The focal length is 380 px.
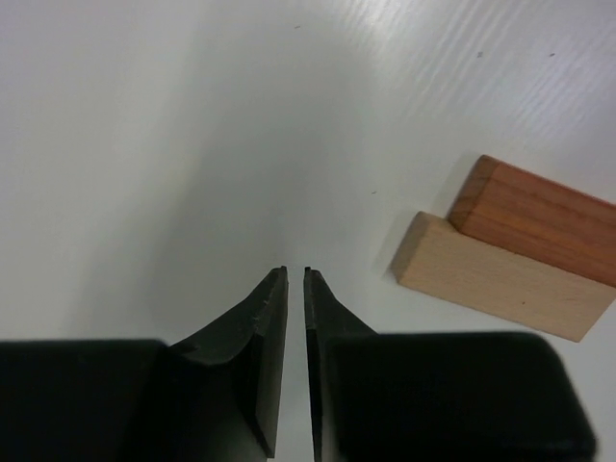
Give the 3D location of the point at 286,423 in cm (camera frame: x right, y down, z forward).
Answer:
(-1.4, 10.6, 20.8)

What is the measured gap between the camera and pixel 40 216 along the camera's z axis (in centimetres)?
16.1

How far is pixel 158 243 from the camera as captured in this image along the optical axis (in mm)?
165

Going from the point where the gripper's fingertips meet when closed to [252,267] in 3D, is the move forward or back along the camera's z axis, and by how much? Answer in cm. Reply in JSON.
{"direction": "forward", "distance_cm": 1.9}

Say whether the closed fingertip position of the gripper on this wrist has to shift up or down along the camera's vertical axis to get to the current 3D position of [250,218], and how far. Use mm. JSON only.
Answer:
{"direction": "up", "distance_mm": 24}

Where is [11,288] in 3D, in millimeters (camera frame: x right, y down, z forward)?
(-142, 27, 176)

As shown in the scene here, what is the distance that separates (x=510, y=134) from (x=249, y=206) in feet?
0.346

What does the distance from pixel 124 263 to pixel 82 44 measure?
0.291ft

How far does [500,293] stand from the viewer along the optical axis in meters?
0.154

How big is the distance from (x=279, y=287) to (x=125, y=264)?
83mm

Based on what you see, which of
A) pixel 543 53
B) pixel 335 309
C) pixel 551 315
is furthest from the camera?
pixel 551 315

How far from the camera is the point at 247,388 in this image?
0.071 meters

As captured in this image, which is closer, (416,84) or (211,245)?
(416,84)

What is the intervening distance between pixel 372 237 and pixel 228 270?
6.6cm

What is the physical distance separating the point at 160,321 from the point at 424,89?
0.510 ft

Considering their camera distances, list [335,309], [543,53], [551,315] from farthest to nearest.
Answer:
[551,315]
[543,53]
[335,309]

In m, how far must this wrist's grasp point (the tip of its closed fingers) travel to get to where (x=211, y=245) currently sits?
0.042

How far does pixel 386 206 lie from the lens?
0.155 meters

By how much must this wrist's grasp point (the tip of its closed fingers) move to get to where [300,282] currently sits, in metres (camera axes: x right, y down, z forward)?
(0.002, 0.005, 0.022)

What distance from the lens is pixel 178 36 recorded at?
0.131 metres

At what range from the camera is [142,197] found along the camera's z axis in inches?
6.15

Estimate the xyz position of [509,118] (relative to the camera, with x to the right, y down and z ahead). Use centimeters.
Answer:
(7.4, -4.2, 14.0)

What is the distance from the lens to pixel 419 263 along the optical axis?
0.493ft

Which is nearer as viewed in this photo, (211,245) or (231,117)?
(231,117)

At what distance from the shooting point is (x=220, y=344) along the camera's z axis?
77 millimetres

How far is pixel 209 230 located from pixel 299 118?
61mm
